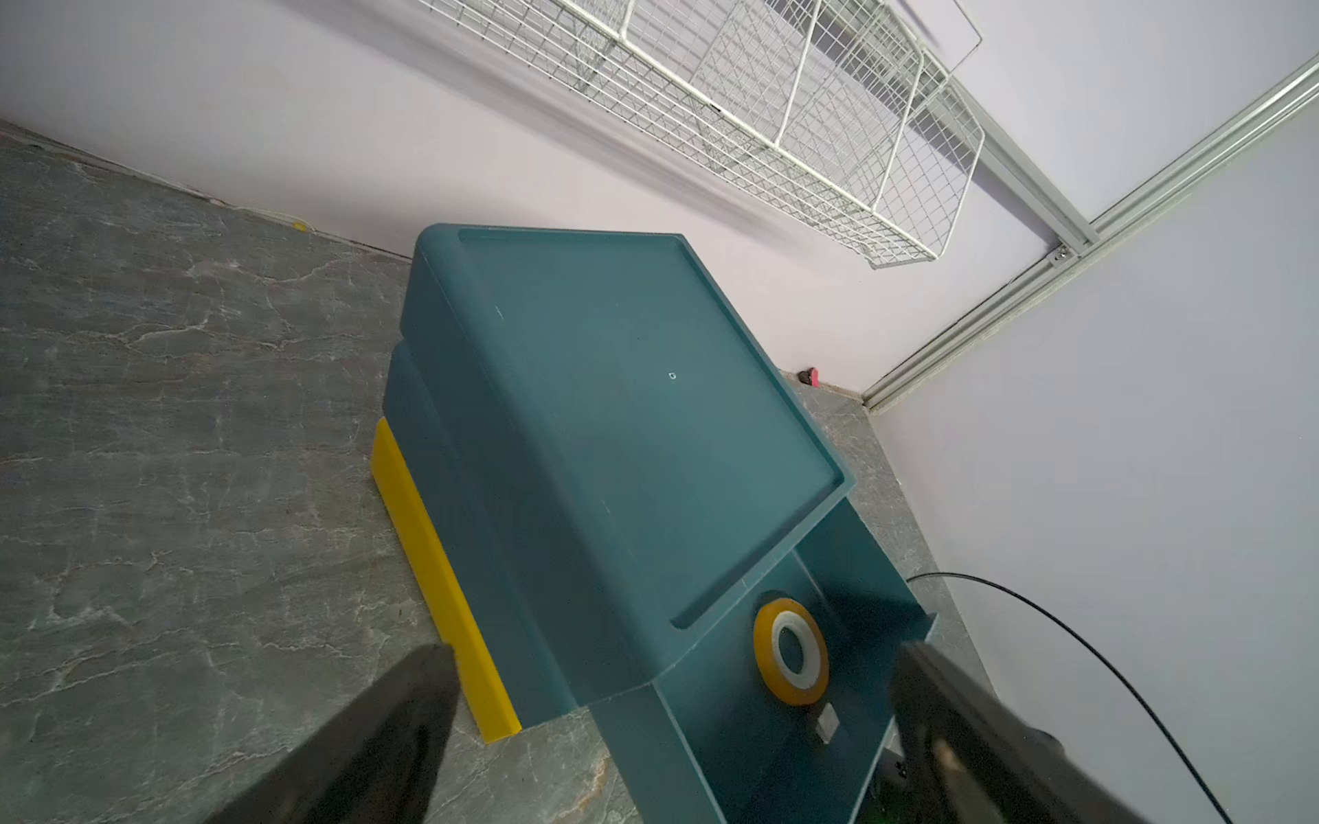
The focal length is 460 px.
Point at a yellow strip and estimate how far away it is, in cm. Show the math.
Pixel: (483, 688)
Opposite edges: (375, 436), (504, 736)
Size in the image = sqrt((504 - 375)**2 + (736 - 436)**2) = 327 px
Real size ~ 19.7 cm
Depth = focal length * real size / size in the image = 460 * 19.7 / 327 = 27.7 cm
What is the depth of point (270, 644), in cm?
27.5
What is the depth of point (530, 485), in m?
0.192
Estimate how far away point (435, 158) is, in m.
0.431
